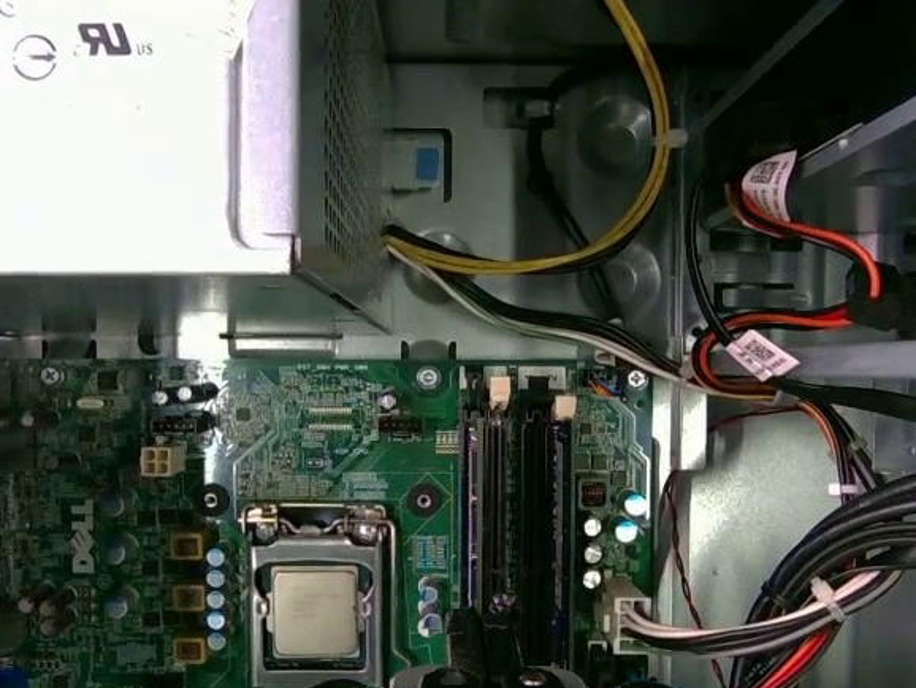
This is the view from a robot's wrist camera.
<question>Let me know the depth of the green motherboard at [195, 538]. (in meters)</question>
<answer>0.215 meters</answer>
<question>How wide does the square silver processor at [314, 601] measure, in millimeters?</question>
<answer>31 millimeters</answer>
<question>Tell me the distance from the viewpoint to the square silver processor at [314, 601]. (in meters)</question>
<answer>0.217 meters</answer>
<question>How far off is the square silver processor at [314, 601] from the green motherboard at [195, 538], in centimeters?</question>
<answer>4.6 centimeters</answer>
